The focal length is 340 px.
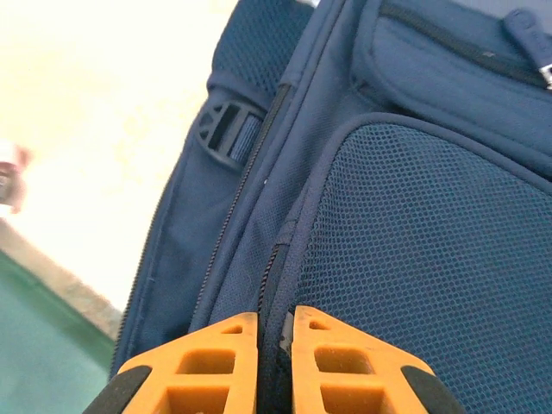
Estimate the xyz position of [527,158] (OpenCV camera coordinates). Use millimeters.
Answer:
(115, -21, 153)

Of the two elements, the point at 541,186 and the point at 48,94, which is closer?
the point at 541,186

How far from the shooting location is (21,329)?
19.9 cm

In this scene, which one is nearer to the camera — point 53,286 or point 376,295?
point 376,295

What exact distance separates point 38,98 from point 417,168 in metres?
0.252

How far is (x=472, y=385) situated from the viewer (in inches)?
4.60

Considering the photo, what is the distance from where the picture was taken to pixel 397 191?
0.424 ft

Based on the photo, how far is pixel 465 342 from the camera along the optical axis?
0.392ft

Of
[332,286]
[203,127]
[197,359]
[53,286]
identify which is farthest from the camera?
[53,286]

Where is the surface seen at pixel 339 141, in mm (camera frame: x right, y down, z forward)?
(25, -24, 127)

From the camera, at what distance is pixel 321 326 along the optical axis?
0.082 meters

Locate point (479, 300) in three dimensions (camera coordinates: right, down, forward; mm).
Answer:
(76, 35, 124)

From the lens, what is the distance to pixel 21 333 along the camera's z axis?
0.651 feet

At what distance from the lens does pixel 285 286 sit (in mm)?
93

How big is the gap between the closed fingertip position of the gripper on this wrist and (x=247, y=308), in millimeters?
26

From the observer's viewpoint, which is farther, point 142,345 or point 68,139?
point 68,139

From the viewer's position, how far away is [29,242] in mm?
224

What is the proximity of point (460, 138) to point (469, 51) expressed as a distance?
5.7 cm

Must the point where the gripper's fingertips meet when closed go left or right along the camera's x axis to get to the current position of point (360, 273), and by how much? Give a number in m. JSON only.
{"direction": "right", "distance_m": 0.030}

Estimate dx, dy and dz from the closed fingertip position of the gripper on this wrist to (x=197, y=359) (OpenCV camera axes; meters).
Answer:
(-0.017, -0.001, -0.021)

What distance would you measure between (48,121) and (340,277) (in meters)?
0.230

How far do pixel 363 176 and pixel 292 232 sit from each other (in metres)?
0.041

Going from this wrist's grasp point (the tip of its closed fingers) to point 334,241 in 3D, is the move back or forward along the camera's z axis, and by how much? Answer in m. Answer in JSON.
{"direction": "forward", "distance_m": 0.025}

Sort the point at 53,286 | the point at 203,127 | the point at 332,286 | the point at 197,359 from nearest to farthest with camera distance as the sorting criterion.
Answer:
the point at 197,359, the point at 332,286, the point at 203,127, the point at 53,286

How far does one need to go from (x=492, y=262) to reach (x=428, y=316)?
0.036 metres

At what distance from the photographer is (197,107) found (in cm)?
22.6

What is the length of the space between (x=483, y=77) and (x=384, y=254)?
110 millimetres
